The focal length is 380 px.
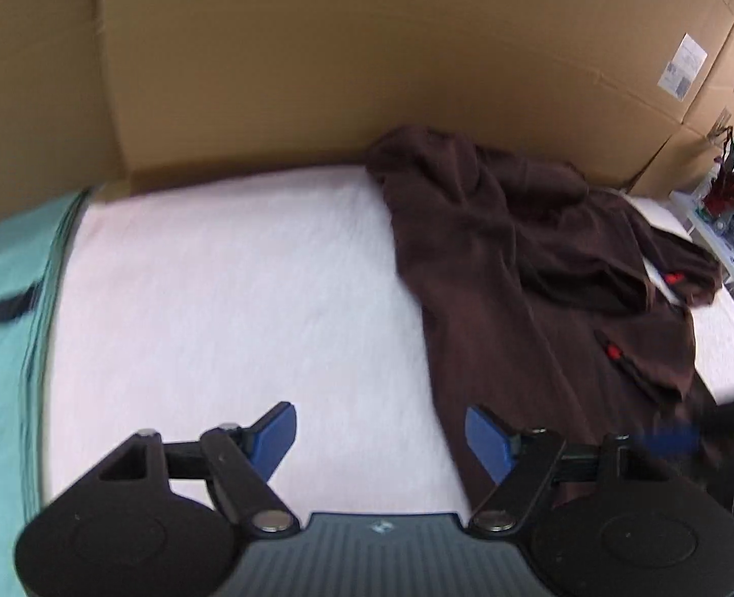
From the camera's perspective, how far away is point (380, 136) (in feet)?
1.062

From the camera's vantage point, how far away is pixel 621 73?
28.4 cm

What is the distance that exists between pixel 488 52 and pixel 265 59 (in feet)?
0.591

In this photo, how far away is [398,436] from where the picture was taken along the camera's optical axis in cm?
20.8

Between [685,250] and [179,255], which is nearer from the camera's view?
[179,255]

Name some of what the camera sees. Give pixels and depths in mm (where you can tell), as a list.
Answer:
- pale pink blanket [231,305]: 244 mm
- dark maroon garment [522,290]: 283 mm
- cardboard wall [323,70]: 260 mm
- teal sheet [3,305]

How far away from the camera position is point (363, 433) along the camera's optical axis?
0.207 m

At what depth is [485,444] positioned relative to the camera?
0.363ft

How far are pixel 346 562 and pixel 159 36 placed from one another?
313 mm

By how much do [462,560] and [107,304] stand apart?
0.277 meters

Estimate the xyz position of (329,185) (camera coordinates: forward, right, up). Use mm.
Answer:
(334, -34, 103)

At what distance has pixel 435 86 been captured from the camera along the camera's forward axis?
0.937 ft

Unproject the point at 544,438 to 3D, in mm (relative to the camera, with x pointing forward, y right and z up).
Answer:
(88, 47, -37)

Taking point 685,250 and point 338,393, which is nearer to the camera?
point 338,393

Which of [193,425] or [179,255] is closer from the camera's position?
[193,425]

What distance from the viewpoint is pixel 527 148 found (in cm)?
36.6

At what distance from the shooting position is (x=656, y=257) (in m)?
0.343

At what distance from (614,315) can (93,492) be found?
14.08 inches
